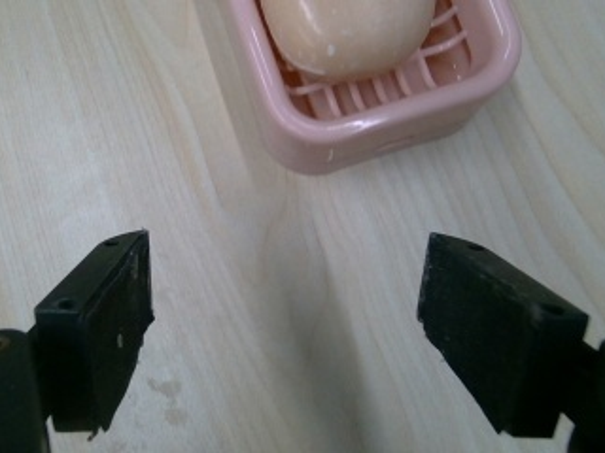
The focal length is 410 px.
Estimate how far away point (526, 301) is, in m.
0.066
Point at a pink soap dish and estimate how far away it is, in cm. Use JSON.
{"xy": [329, 125], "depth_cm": 12.8}
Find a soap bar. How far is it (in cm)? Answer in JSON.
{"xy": [345, 40], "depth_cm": 12.5}
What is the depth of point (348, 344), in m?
0.151
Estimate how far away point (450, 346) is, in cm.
8.6
